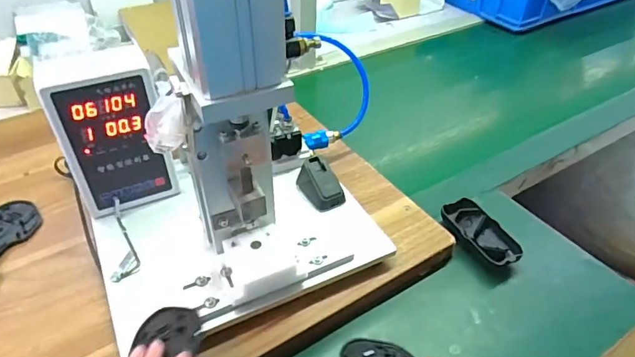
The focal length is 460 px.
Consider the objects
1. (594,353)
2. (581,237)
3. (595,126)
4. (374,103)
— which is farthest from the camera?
(581,237)

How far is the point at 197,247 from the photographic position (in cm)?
52.8

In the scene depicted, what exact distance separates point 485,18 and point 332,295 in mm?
949

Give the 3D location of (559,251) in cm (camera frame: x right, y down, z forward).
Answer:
(31.7, 9.6, 60.6)

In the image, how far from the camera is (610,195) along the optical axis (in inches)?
47.77

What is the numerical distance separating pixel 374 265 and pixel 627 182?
0.943 m

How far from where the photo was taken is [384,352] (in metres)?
0.464

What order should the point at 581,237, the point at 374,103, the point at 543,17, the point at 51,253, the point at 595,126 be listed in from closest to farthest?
1. the point at 51,253
2. the point at 595,126
3. the point at 374,103
4. the point at 543,17
5. the point at 581,237

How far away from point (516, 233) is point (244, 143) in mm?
409

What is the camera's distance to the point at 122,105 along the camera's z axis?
504 mm

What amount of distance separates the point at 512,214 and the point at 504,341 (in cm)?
20.4

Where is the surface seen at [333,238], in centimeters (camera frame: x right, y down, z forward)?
(1.9, 6.8, 53.0)

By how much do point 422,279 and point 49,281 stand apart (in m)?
0.433

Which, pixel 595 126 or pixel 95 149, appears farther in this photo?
pixel 595 126

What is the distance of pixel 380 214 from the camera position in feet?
1.975

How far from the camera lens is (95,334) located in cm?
47.5

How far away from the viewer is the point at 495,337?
508 mm

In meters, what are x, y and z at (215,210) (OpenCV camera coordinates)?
(-0.102, 0.032, 0.466)

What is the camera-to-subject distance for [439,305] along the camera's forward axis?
534 mm

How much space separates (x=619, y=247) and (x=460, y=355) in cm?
103.2

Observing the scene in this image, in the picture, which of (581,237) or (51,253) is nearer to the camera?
(51,253)

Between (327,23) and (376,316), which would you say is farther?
(327,23)

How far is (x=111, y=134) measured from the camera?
0.515 meters
